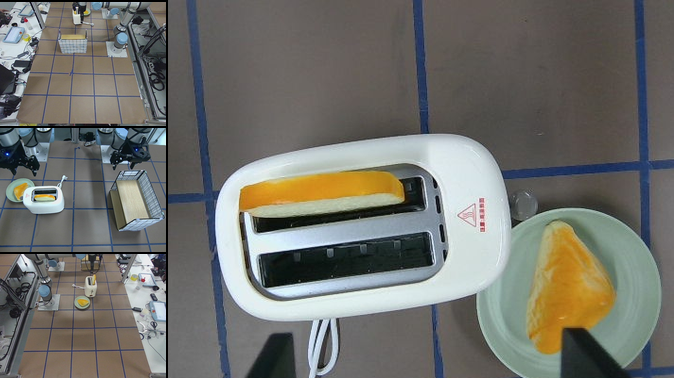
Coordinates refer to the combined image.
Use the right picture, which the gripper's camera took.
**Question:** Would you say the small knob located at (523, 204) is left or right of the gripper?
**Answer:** right

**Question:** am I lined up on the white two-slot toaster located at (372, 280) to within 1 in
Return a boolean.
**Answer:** false

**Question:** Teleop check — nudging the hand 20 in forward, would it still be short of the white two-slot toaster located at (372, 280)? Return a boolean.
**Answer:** false

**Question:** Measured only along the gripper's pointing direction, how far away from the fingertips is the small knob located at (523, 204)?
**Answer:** 18.7 cm

